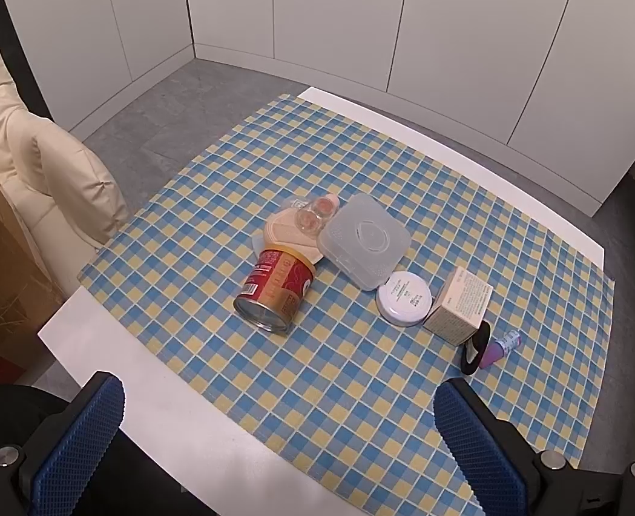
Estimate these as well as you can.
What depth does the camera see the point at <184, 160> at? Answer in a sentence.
Looking through the camera, the point at <184, 160> is about 110.4 cm away.
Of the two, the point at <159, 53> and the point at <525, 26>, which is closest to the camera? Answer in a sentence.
Of the point at <159, 53> and the point at <525, 26>, the camera is closer to the point at <525, 26>.
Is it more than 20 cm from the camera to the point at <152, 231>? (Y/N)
Y.
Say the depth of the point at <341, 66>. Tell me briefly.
The scene depth at the point at <341, 66> is 124.3 cm.
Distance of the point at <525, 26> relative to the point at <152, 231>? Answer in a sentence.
distance from the point at <152, 231> to the point at <525, 26> is roughly 111.5 cm
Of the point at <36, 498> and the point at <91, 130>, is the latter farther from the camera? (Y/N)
Y.
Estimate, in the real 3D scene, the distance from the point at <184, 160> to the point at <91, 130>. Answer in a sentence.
The straight-line distance between the point at <184, 160> and the point at <91, 130> is 46.6 cm.
